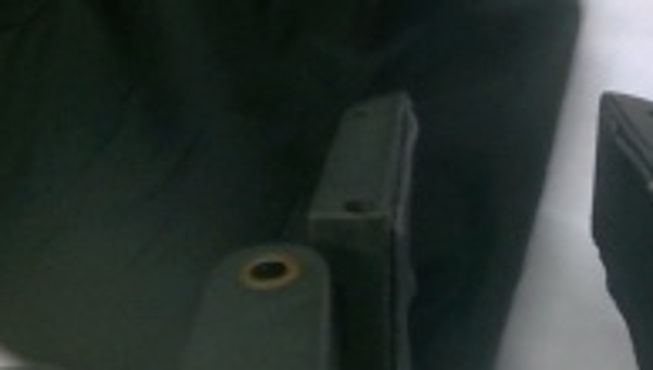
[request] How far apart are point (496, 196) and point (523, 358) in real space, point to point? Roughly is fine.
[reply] About 3 centimeters.
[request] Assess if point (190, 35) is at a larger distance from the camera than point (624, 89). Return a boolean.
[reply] true
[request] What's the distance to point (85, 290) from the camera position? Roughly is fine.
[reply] Depth: 15 centimeters.
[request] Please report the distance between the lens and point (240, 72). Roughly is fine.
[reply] Looks like 17 centimeters.
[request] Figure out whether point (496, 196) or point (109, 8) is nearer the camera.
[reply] Point (496, 196) is nearer the lens.
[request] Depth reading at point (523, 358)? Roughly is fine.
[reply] 11 centimeters.
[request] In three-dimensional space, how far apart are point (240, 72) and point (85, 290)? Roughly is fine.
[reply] Straight line: 6 centimeters.
